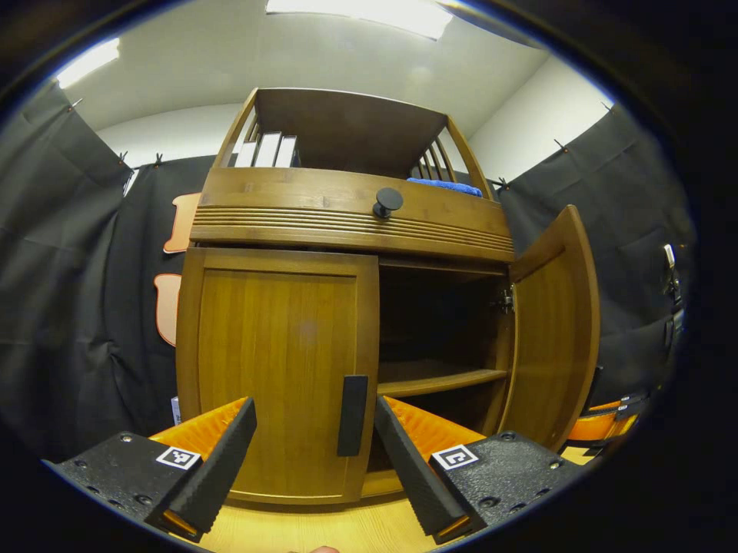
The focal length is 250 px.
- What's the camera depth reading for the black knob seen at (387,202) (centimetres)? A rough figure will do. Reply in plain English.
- The black knob seen at (387,202) is at a depth of 32 centimeters.
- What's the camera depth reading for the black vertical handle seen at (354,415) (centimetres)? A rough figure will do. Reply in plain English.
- The black vertical handle seen at (354,415) is at a depth of 29 centimeters.
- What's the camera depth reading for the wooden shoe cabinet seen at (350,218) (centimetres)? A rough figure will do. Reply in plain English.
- The wooden shoe cabinet seen at (350,218) is at a depth of 33 centimeters.
